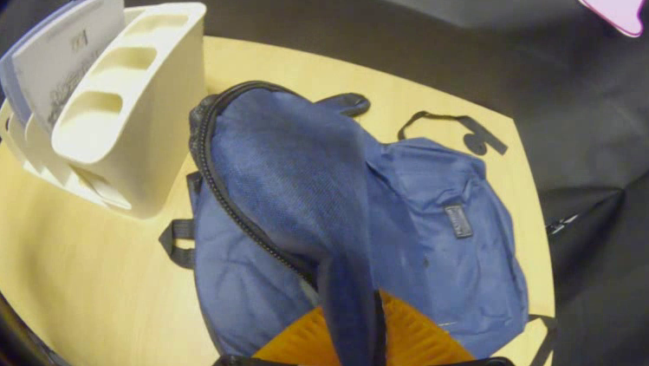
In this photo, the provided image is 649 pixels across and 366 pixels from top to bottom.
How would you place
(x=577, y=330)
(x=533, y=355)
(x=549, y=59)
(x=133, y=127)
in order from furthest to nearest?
(x=577, y=330) → (x=549, y=59) → (x=533, y=355) → (x=133, y=127)

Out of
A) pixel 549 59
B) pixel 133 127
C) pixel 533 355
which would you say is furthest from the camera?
pixel 549 59

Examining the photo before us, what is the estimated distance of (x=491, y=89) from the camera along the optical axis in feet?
1.67

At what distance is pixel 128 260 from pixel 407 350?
33.7cm

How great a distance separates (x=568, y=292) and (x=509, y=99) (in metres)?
0.71

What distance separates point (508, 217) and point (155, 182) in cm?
45.7

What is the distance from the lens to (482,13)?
0.36 meters

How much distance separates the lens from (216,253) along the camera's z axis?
0.25 m

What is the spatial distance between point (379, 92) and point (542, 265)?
1.536ft

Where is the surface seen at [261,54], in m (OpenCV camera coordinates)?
(-0.138, -0.301, 0.529)

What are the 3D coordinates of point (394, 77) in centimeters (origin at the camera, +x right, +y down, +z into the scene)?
(14.2, -25.5, 55.5)

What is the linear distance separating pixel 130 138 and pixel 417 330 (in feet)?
0.93

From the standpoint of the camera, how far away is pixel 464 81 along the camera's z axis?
1.699ft

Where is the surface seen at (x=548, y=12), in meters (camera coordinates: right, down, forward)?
(0.366, -0.347, 0.291)

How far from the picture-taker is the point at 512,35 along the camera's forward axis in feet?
1.22

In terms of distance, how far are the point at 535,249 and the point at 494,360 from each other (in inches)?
17.28

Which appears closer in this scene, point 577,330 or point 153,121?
point 153,121

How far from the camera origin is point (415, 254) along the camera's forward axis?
0.970 feet

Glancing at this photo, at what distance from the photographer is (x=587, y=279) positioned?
1.757 feet

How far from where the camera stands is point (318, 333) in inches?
3.80

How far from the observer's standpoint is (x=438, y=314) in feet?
0.86

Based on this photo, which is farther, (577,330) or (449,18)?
(577,330)

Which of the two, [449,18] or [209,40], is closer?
[449,18]
